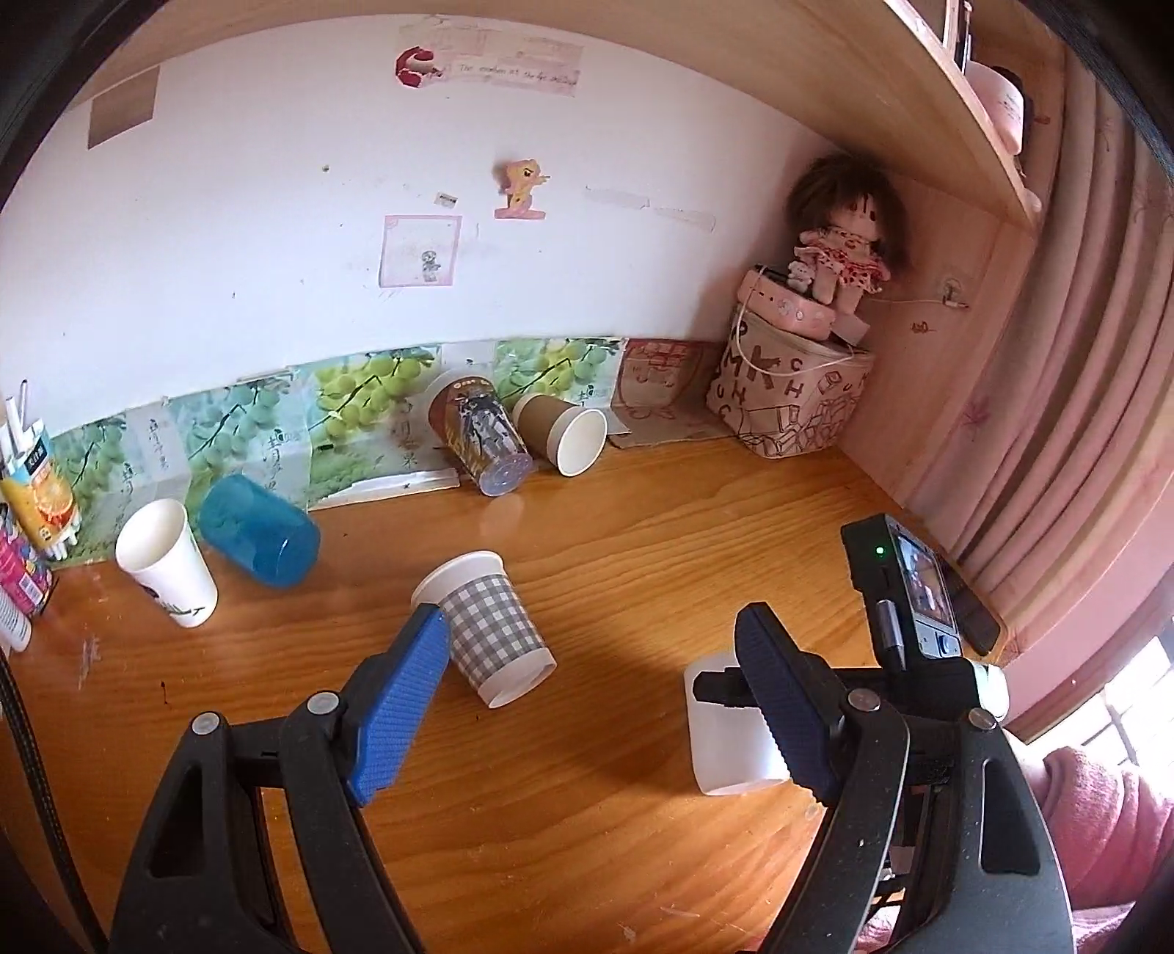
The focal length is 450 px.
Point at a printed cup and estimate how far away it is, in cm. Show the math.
Location: (481, 437)
Opposite edges: (450, 454), (510, 420)
Apparent span = sqrt((510 - 450)**2 + (454 - 420)**2) = 69 px
Real span ~ 6.6 cm
Depth = focal length * real span / apparent span = 450 * 6.6 / 69 = 43.0 cm
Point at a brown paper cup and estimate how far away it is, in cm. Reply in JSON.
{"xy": [562, 434], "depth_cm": 43.2}
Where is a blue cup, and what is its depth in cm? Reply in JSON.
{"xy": [257, 529], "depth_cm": 28.0}
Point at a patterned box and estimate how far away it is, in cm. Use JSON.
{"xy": [793, 397], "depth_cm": 51.3}
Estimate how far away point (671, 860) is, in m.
0.210
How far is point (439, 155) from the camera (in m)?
0.303
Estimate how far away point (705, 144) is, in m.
0.384
